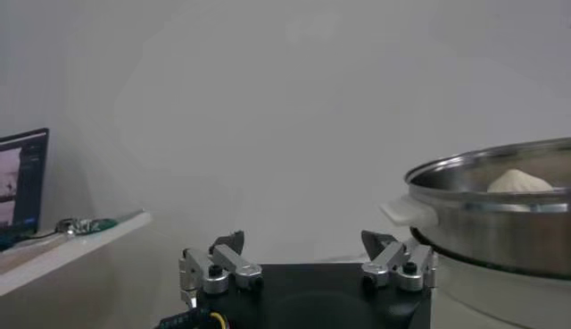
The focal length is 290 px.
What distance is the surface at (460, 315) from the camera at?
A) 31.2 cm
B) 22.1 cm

A

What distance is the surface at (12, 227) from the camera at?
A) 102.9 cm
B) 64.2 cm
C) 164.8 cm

B

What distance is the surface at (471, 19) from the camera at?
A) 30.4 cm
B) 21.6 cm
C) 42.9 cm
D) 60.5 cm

D

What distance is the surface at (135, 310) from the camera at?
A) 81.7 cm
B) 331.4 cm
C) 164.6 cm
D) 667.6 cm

A

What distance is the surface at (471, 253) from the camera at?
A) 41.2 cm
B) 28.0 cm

B

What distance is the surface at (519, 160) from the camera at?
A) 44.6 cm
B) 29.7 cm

A

